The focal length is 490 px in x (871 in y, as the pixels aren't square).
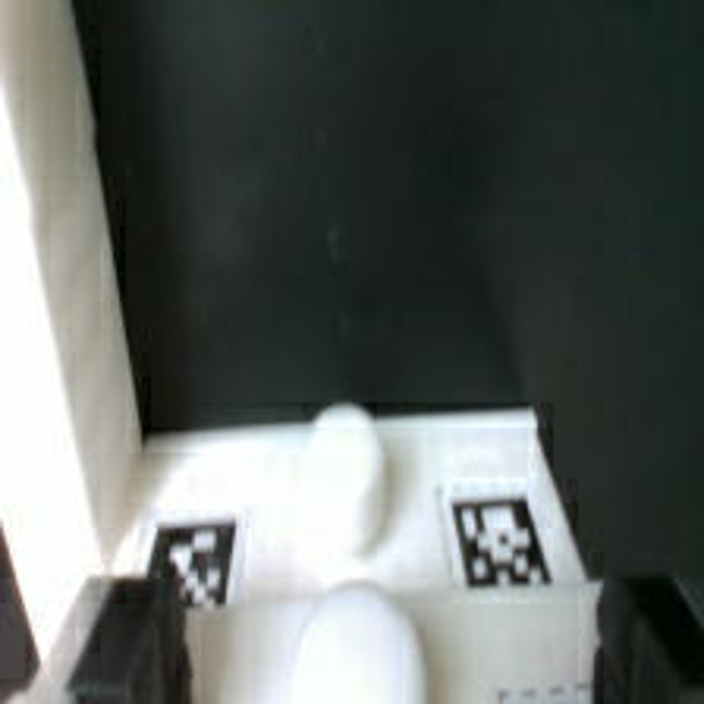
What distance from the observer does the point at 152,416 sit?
0.464 ft

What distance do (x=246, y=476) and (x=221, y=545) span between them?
2.8cm

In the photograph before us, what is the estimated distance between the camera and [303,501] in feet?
0.381

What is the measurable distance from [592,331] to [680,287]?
24 mm

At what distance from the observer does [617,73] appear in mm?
121

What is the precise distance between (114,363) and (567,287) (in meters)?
0.120

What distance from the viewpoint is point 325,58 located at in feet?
0.380

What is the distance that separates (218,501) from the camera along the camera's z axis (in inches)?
4.52

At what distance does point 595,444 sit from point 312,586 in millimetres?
98

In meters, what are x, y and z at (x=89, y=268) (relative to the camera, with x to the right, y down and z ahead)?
(-0.062, -0.010, 0.115)

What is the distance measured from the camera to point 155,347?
0.135 metres

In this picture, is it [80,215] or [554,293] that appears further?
[554,293]

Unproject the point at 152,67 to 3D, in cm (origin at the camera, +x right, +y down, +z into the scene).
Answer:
(-4.7, -3.6, 11.4)

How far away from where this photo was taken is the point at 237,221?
0.126 meters

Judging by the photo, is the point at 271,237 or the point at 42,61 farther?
the point at 271,237

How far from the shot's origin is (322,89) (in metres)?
0.118

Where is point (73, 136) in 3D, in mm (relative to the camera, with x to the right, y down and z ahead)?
(-62, -26, 109)

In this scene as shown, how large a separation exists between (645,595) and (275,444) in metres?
0.095

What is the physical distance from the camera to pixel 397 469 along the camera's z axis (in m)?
0.137

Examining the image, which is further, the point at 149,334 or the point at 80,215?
the point at 149,334
